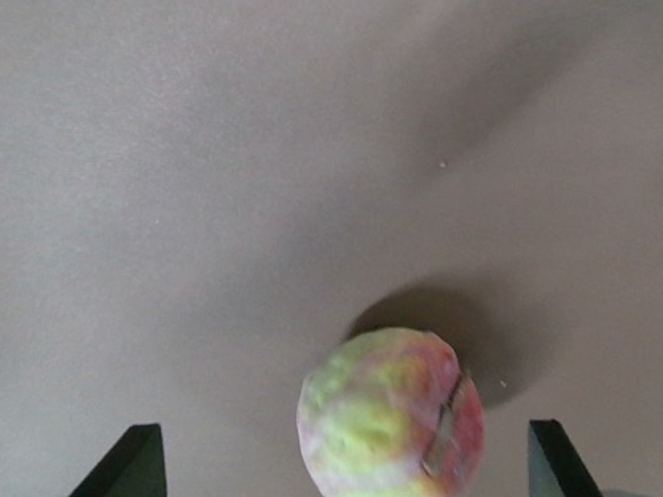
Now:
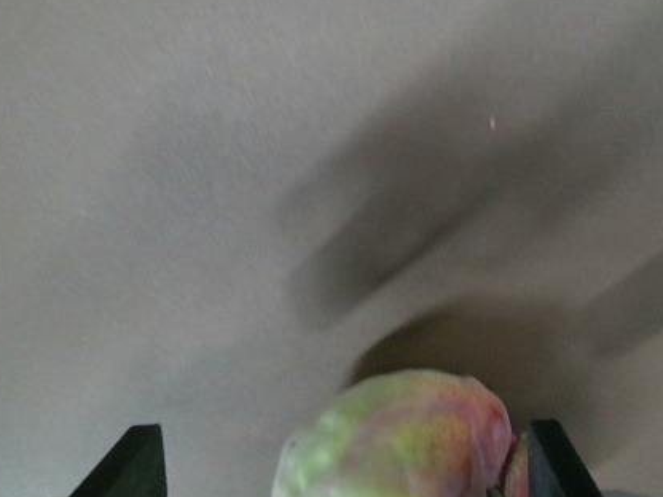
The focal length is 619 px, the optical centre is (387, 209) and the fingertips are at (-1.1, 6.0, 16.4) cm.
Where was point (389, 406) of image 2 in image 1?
[376, 351]
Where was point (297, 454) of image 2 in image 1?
[315, 384]
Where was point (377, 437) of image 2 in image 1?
[368, 371]
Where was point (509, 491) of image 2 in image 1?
[455, 406]
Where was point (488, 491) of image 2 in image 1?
[441, 404]
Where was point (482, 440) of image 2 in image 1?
[437, 372]
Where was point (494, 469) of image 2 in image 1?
[446, 391]
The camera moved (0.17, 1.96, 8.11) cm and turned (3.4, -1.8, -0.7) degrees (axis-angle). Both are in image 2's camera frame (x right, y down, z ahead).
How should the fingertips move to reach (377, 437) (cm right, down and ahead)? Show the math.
In image 1: (368, 371)
Lens distortion: small, but the parallax is too slight for a reliable depth
Estimated depth ~ 14.4 cm
Right of the camera = (x - centre x) * depth / focal length = (377 - 387) * 14.4 / 619 = -0.2 cm
Down from the camera = (y - centre y) * depth / focal length = (437 - 209) * 14.4 / 619 = 5.3 cm
Offset = (right, down, depth) - fingertips = (-0.2, 5.3, 14.4) - (-1.1, 6.0, 16.4) = (0.9, -0.7, -2.0) cm
Between the fingers? yes
